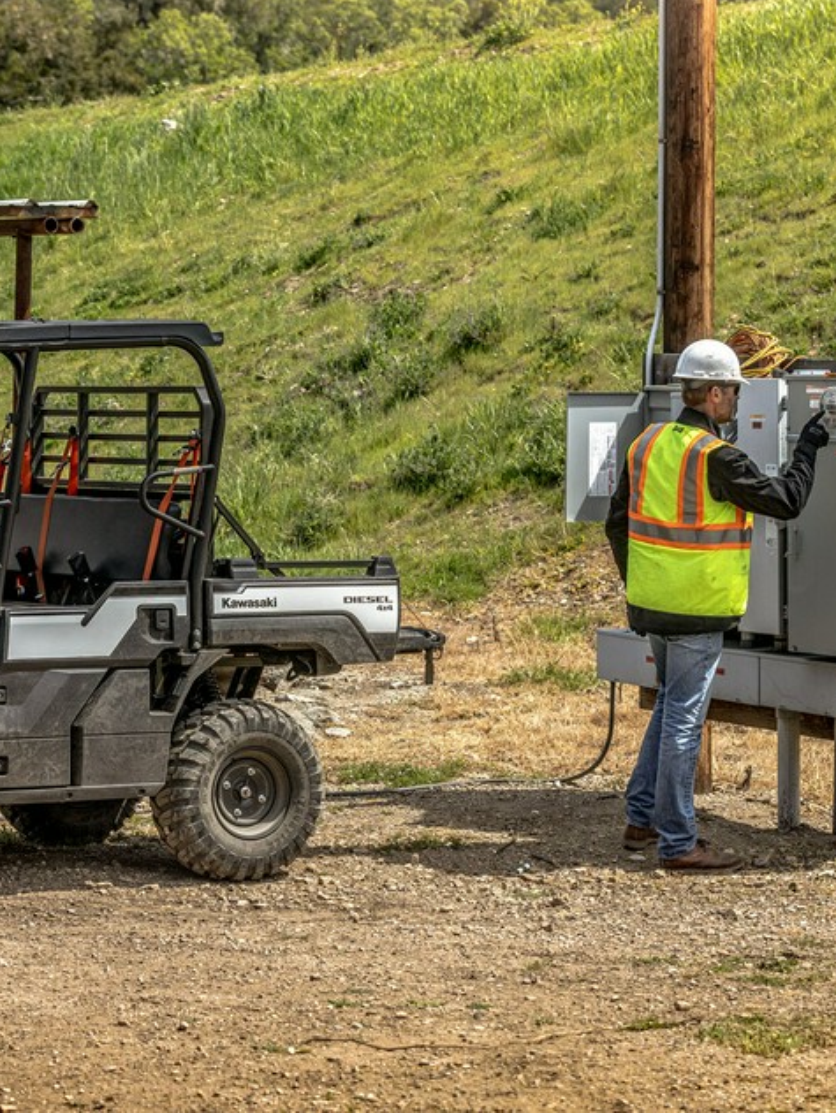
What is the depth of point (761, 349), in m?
11.22
